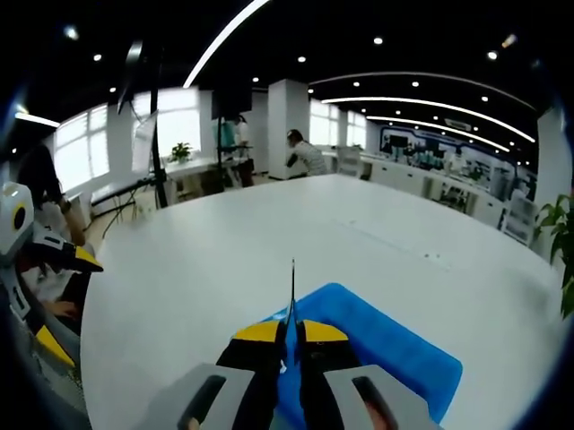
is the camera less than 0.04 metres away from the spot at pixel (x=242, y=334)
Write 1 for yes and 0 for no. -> 0
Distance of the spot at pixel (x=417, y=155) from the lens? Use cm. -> 406.6 centimetres
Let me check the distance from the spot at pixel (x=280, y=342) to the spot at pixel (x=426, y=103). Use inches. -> 210.0 inches
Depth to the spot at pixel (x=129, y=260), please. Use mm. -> 280 millimetres
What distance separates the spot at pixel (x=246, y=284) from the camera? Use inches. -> 10.1 inches
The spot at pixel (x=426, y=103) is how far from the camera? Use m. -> 2.868 metres
